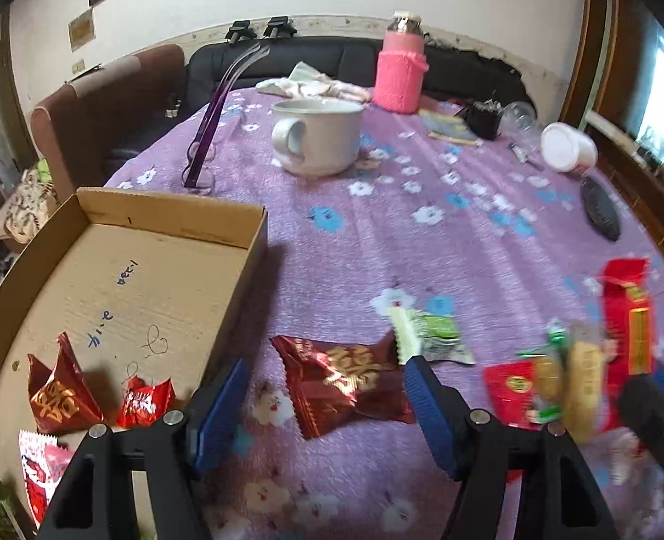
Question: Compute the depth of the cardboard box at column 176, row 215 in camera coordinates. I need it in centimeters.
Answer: about 18.2 cm

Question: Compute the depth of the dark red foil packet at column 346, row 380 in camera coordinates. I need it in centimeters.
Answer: about 11.5 cm

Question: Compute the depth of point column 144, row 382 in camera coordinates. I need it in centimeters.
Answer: about 12.1 cm

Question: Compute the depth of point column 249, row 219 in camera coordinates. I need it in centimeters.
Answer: about 17.5 cm

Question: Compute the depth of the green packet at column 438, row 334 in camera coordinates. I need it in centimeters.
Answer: about 13.6 cm

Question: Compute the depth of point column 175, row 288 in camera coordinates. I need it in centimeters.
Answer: about 16.5 cm

